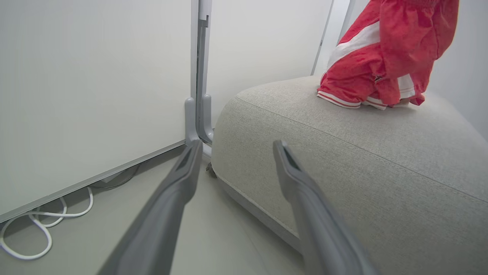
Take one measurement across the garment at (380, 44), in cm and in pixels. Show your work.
Physical size ≈ 16.5 cm
Edges: (348, 29), (431, 68)
Size in the image = sqrt((431 - 348)^2 + (68 - 29)^2) = 92 px
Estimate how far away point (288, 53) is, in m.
0.992
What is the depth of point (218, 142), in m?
0.468
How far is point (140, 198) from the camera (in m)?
0.541
